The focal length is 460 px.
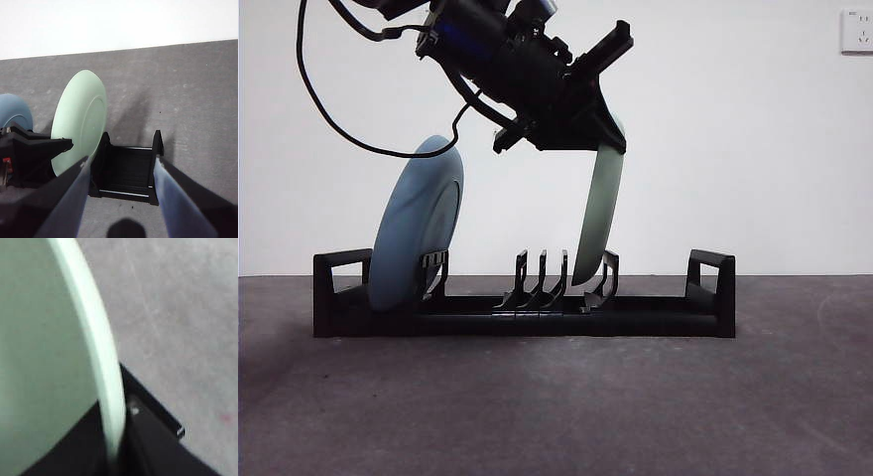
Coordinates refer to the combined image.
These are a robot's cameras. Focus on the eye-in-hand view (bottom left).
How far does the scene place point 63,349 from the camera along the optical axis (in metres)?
0.143

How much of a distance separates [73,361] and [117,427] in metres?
0.039

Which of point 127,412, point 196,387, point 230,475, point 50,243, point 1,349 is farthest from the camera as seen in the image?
point 196,387

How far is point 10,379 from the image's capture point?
0.166 m

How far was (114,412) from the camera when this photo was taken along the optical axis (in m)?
0.107

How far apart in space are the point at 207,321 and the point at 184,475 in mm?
407

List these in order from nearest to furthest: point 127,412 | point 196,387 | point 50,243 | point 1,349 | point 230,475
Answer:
point 50,243 → point 127,412 → point 1,349 → point 230,475 → point 196,387

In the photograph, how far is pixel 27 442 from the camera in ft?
0.542

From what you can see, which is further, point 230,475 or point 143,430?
point 230,475

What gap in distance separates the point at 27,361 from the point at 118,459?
6.1 cm

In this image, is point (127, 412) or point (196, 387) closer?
point (127, 412)

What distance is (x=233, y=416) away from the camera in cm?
41.4

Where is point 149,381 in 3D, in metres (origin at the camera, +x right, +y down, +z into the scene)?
(0.026, 0.021, 0.404)

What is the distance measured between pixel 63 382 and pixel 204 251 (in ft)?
1.514

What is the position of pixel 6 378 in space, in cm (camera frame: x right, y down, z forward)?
(-4.0, 0.8, 16.7)

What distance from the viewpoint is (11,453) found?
6.76 inches

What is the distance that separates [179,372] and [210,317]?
97mm

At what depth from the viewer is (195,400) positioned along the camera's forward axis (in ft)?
1.347

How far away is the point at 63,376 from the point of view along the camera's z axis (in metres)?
0.147

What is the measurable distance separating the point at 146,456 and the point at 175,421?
0.192m

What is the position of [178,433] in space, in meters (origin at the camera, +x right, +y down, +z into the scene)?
(0.036, 0.046, 0.281)

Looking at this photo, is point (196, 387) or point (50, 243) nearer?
point (50, 243)

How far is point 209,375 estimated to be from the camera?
43.6cm
